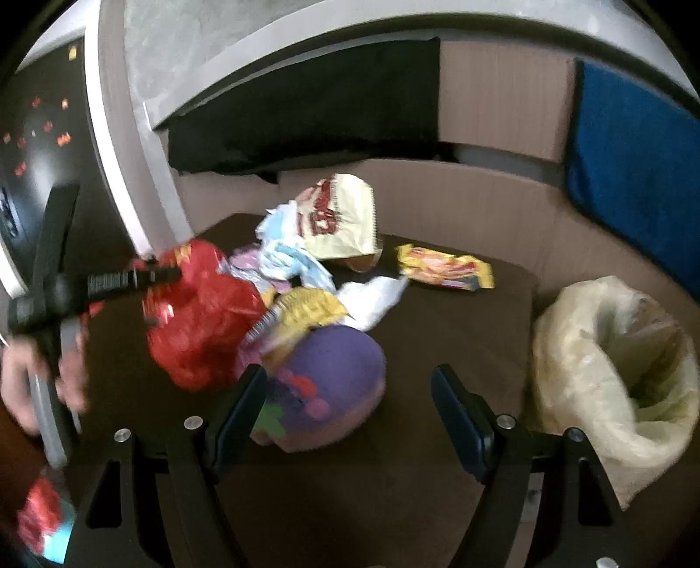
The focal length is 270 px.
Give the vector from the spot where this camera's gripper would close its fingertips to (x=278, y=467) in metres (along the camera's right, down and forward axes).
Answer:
(-0.050, 0.081, 0.024)

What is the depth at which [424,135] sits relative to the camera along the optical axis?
0.255m

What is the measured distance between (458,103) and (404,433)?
31.8 centimetres

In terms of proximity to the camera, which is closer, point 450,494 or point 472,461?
point 472,461

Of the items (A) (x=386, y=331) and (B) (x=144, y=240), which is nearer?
(A) (x=386, y=331)

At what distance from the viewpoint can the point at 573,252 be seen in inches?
9.39

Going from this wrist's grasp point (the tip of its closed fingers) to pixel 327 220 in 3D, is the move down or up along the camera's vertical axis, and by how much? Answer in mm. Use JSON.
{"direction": "up", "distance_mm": 117}

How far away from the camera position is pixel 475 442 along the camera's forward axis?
65mm

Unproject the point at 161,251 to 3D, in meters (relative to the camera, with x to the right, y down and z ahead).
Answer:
(-0.634, -0.151, 0.741)

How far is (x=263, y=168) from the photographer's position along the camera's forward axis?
0.403 meters

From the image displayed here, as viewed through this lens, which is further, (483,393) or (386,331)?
(386,331)

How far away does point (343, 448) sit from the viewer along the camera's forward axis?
0.534 feet

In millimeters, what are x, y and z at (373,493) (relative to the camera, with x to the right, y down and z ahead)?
(15, 124, 136)

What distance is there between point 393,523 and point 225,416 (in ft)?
0.417

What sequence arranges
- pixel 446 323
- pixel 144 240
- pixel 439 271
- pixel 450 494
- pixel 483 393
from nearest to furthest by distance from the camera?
pixel 450 494, pixel 483 393, pixel 446 323, pixel 439 271, pixel 144 240

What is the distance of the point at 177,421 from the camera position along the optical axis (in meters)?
0.180

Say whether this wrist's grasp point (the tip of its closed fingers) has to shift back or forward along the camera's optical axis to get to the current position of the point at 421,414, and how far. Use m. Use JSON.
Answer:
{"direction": "forward", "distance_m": 0.046}

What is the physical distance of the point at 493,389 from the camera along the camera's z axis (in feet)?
0.588

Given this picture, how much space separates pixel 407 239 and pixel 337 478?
31.2 cm

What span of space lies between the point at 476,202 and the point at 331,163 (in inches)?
7.93

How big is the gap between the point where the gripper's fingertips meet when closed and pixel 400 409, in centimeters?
7.8

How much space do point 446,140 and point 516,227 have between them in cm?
13.3

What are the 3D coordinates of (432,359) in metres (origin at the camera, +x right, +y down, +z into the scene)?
(0.068, 0.052, 0.210)

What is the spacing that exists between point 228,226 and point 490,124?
476mm

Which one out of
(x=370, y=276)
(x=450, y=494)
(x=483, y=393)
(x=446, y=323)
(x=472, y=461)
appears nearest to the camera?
(x=472, y=461)

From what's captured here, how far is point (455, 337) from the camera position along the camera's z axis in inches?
8.86

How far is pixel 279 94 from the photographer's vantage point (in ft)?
0.972
